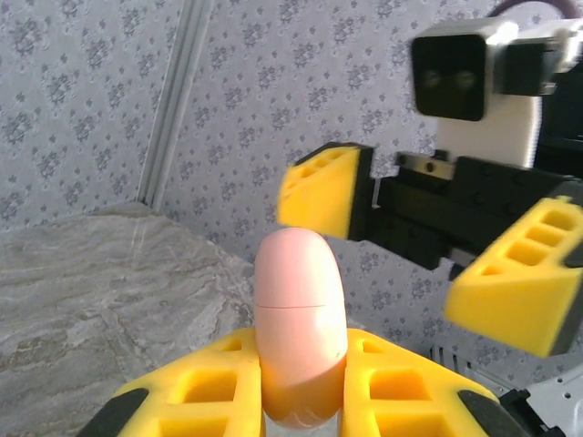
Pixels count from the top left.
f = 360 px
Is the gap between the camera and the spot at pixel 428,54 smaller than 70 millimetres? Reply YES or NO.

NO

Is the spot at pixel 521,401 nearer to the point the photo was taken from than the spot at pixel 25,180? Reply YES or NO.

YES

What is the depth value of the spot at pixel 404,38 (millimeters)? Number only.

634

